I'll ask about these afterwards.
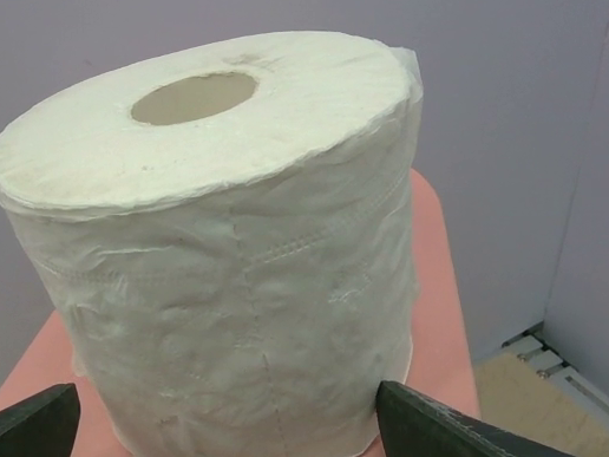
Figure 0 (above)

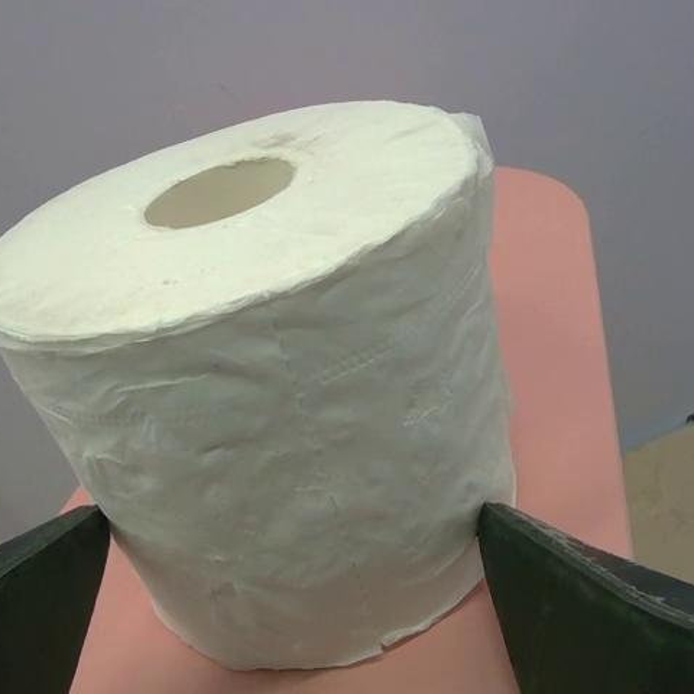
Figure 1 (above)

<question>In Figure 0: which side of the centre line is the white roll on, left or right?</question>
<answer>left</answer>
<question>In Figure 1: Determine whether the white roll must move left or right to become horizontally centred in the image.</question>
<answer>right</answer>
